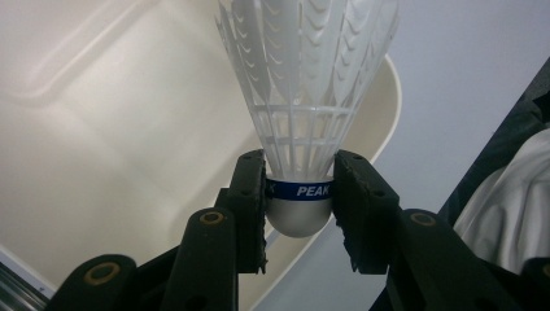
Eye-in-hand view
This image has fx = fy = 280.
Distance of the bin located at (97, 161) from the lens? Give it in cm. Tell me briefly.
Estimated at 25.3 cm.
distance from camera to the surface at (23, 119)? Give it in cm. Tell me briefly.
The camera is 24.5 cm from the surface at (23, 119).
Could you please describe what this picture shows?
A black gripper holds a white plastic shuttlecock by its base above a cream-coloured container on a pale surface.
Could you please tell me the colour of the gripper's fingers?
Black.
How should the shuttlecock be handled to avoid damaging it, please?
Grip the rounded base gently, not the skirt.
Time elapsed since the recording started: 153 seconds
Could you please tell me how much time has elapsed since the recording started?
153 seconds.
Please tell me the depth of the surface at (188, 78) as seen from the camera. Give it in cm. Tell me briefly.
26.9 cm from the camera.
Please tell me the depth of the surface at (51, 68) as seen from the camera. Give it in cm. Tell me briefly.
I'd say 25.0 cm.
